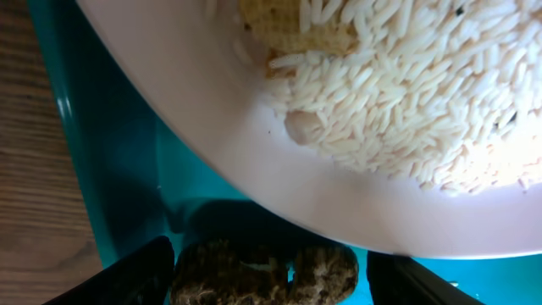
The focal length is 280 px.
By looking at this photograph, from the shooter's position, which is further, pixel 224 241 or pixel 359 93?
pixel 224 241

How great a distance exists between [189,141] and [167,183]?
0.042m

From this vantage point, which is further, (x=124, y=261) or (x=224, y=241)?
(x=224, y=241)

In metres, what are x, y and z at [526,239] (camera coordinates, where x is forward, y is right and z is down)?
(0.084, 0.079, 0.027)

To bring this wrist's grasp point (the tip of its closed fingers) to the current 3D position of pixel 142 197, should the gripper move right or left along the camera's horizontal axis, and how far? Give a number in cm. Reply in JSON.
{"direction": "left", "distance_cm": 4.0}

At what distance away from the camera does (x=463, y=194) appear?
0.091 m

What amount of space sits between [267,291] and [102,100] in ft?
0.231

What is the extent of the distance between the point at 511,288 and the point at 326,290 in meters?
0.119

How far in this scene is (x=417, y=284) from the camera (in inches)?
2.56

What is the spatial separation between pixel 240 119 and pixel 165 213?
53 mm

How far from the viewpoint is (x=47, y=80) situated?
0.237 feet

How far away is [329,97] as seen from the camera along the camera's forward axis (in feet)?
0.224

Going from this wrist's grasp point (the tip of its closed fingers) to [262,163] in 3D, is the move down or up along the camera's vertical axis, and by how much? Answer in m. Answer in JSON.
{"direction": "up", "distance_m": 0.031}

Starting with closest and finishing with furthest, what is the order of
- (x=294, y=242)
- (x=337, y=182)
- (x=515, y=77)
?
(x=515, y=77)
(x=337, y=182)
(x=294, y=242)

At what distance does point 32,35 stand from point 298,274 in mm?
99

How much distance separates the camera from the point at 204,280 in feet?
0.278

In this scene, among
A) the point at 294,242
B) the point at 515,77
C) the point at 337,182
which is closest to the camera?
the point at 515,77

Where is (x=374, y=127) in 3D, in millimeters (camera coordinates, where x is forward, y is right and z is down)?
(75, 28, -7)

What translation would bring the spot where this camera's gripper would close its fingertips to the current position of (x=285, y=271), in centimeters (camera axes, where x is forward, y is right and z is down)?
(-0.2, 0.6, 0.6)

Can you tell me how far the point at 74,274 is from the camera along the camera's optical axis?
0.121m

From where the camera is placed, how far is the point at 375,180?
0.087 m

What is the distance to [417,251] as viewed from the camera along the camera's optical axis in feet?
0.271

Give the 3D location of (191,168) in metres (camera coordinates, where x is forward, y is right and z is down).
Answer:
(0.088, -0.026, 0.005)

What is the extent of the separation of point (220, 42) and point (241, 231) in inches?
2.70

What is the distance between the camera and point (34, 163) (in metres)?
0.087

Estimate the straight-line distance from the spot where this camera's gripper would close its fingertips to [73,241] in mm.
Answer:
80

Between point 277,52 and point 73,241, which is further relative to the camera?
point 73,241
